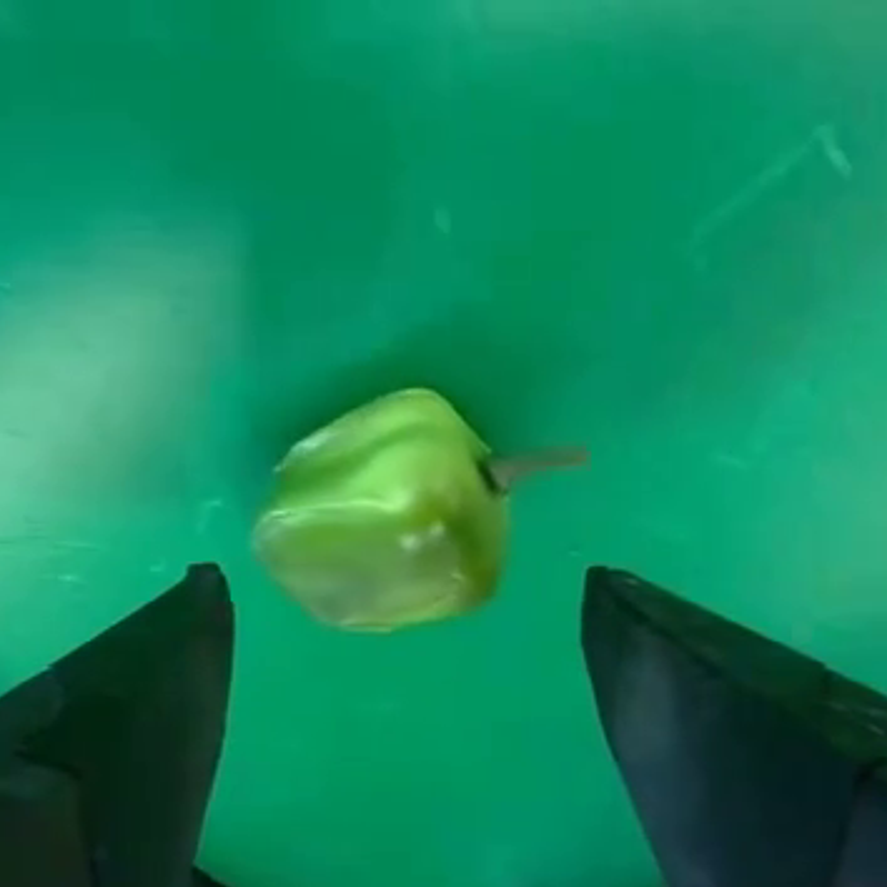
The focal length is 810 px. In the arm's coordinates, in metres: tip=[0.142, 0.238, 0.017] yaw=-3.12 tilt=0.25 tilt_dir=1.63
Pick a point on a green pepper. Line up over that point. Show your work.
Green pepper: at (384, 509)
Where the gripper would land: (413, 600)
Gap right in the image ~ -0.004 m
Gap up in the image ~ 0.014 m
Image right, in the arm's axes = (cos(yaw), sin(yaw)) = (cos(-3.12), sin(-3.12)) = (-1.000, -0.022)
Image up, in the arm's axes = (-sin(yaw), cos(yaw)) = (0.022, -1.000)
Move = gap right * image right + gap up * image up = -0.004 * (-1.000, -0.022) + 0.014 * (0.022, -1.000) = (0.004, -0.014) m
Goal = tip + move = (0.142, 0.238) + (0.004, -0.014) = (0.146, 0.224) m
Distance to move = sqrt(0.004**2 + (-0.014)**2) = 0.015 m
Lined up already (within 0.02 m)? 0.015 < 0.02, so yes
